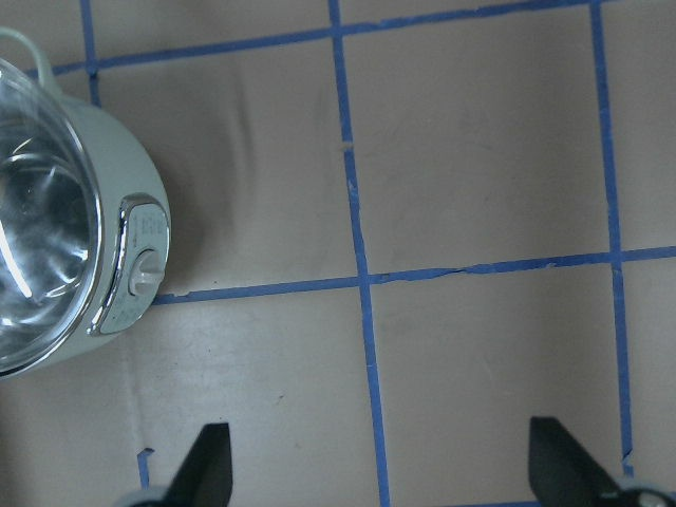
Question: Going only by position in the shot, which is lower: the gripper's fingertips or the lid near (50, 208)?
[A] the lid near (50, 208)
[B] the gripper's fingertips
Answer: [B]

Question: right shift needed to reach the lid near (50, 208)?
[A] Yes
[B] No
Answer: [B]

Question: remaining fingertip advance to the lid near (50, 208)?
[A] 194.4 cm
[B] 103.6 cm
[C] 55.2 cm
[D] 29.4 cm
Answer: [D]

